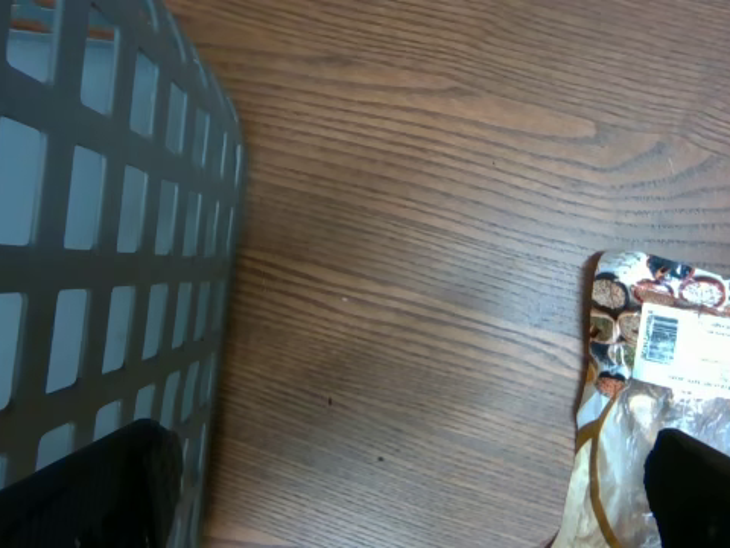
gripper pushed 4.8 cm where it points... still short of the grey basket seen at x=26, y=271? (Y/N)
N
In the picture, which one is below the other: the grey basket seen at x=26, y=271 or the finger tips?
In the picture, the finger tips are below the grey basket seen at x=26, y=271.
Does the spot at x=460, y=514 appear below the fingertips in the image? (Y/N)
Y.
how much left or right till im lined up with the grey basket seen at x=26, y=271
Maybe 3.5 in left.
